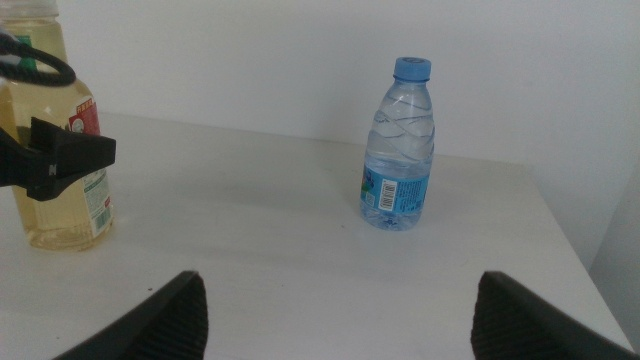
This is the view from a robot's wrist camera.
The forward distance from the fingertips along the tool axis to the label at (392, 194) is 31.0 centimetres.
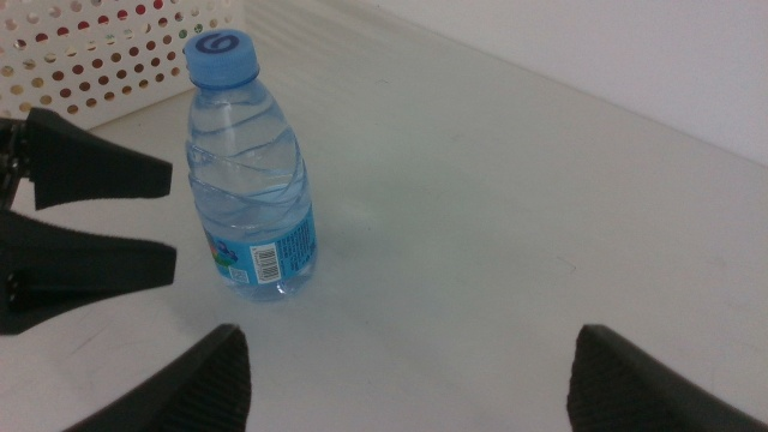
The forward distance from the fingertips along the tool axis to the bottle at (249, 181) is 16.9 centimetres.
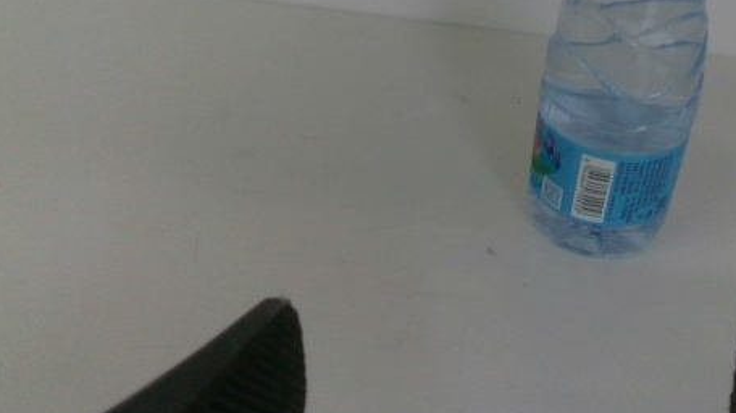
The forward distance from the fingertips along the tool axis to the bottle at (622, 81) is 17.6 centimetres.
